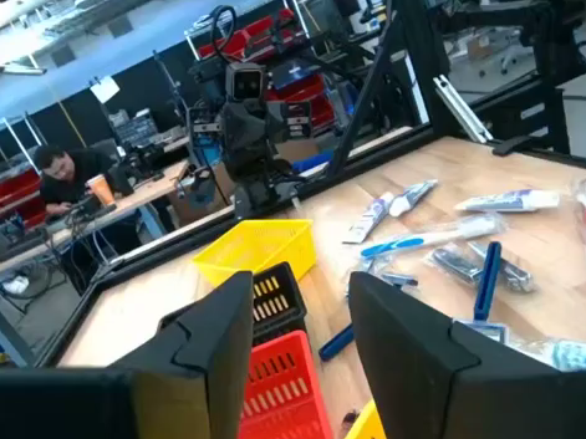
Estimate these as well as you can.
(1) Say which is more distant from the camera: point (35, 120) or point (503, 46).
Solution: point (503, 46)
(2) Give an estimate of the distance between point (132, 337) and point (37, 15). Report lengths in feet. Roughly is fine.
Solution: 14 ft
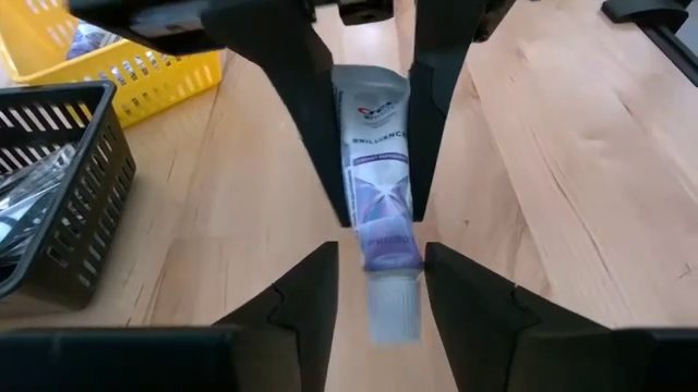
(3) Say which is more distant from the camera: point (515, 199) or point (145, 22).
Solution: point (515, 199)
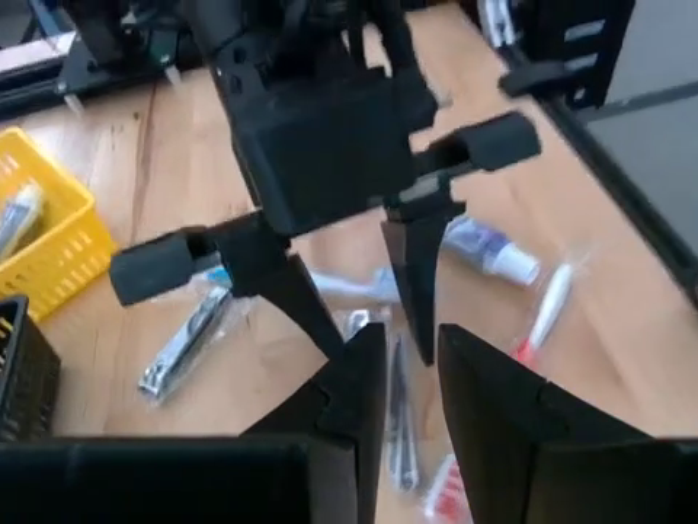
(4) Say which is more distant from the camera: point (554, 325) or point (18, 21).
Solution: point (18, 21)
